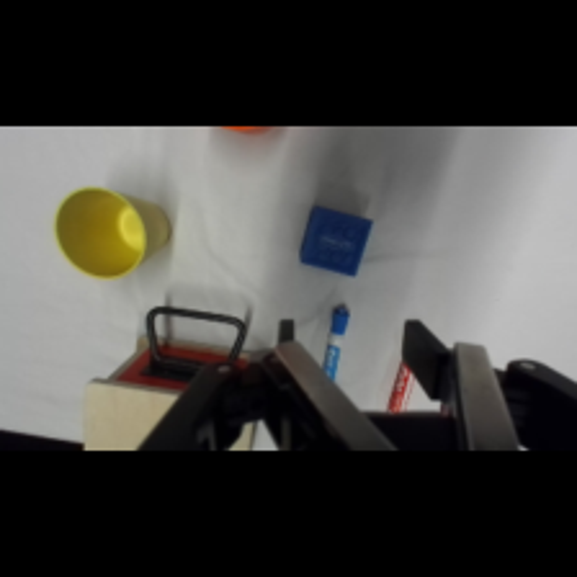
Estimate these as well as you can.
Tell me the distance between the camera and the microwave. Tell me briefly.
There isn't a microwave in this view.
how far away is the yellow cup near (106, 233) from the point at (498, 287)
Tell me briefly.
Approximately 0.422m.
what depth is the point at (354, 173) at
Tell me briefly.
Maybe 0.318m.
